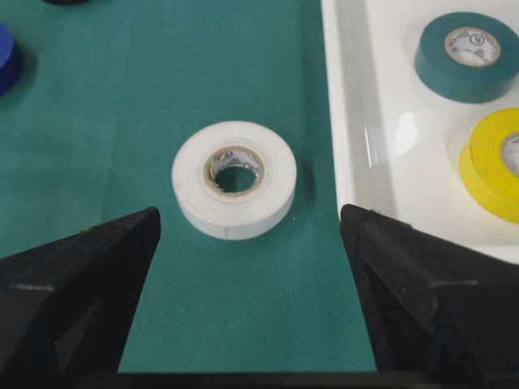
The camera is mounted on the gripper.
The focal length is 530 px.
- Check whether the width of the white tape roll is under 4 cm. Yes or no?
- no
